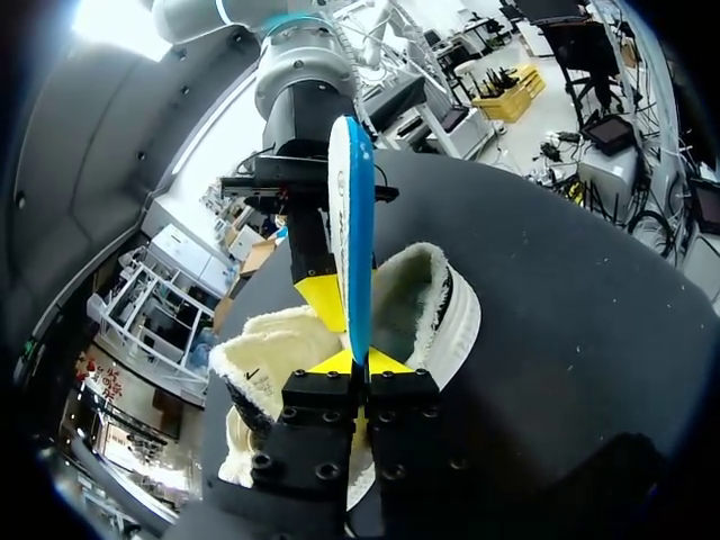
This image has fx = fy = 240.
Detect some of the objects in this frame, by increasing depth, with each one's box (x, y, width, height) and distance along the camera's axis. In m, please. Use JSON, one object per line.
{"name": "white fleece shoe", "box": [210, 243, 270, 265], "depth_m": 0.122}
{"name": "yellow plastic crate", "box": [472, 84, 59, 39], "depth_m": 1.306}
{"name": "cardboard box", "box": [240, 240, 36, 37], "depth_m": 1.441}
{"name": "cardboard box", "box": [213, 296, 21, 38], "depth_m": 1.565}
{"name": "white cabinet", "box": [148, 225, 84, 74], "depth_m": 3.054}

